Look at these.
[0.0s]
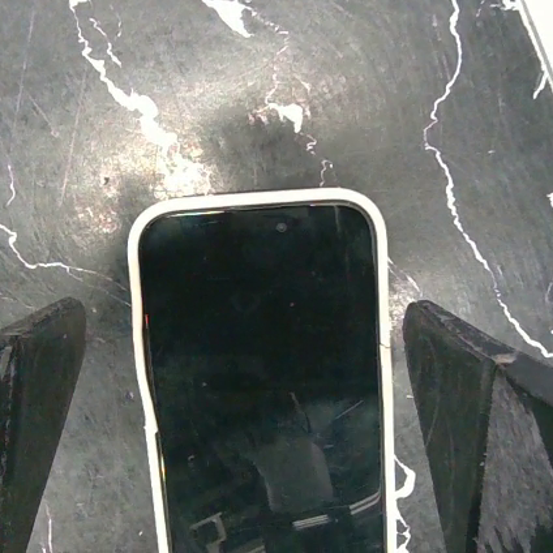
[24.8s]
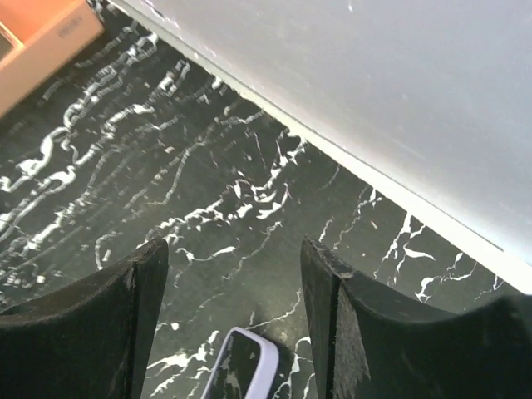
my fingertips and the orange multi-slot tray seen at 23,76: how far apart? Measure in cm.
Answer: 37.7 cm
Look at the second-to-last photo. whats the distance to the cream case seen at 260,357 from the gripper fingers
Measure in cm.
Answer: 3.1 cm
